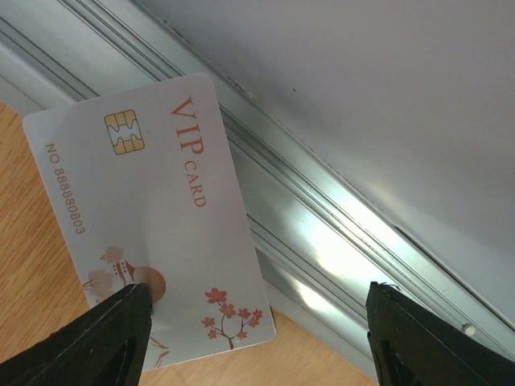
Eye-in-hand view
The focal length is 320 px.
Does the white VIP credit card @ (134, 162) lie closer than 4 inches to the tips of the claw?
yes

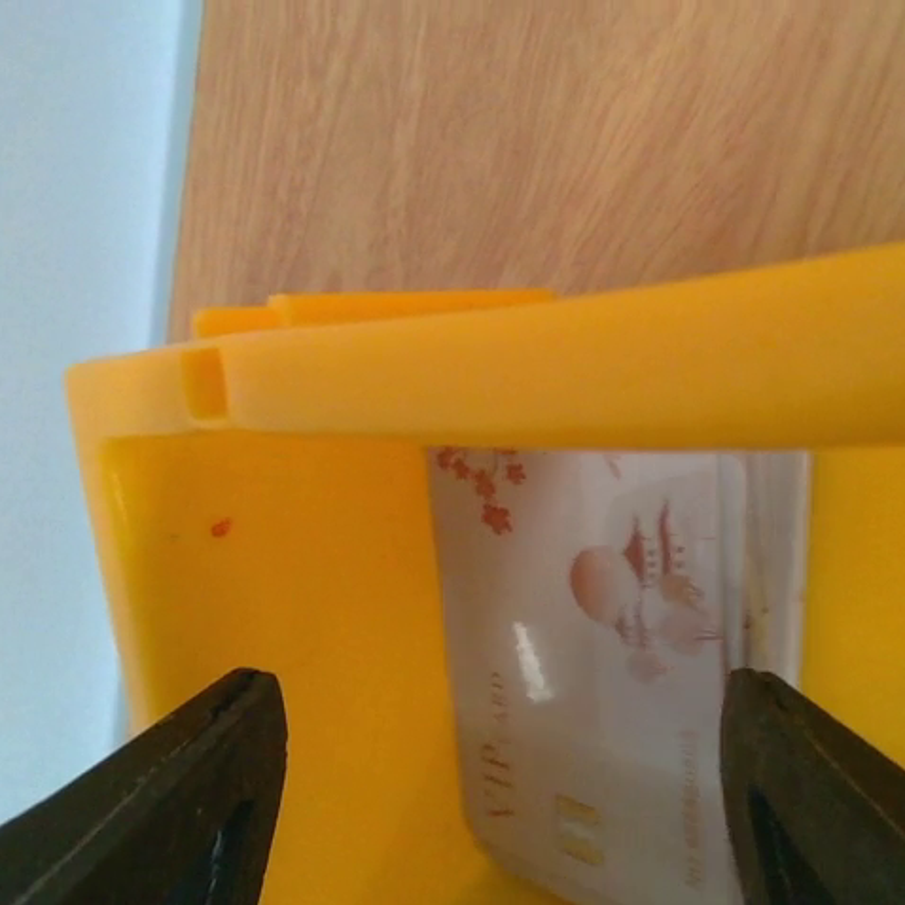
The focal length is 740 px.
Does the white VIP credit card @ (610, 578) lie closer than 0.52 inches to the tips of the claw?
no

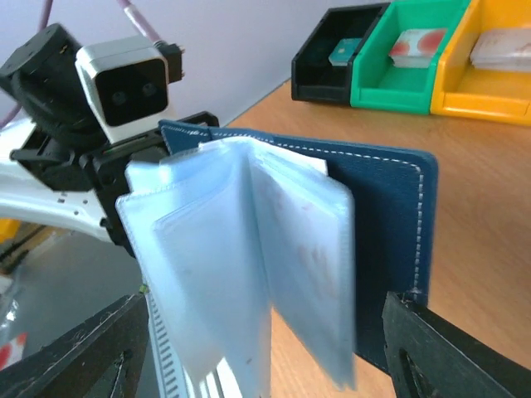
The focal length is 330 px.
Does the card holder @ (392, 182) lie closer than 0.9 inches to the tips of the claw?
no

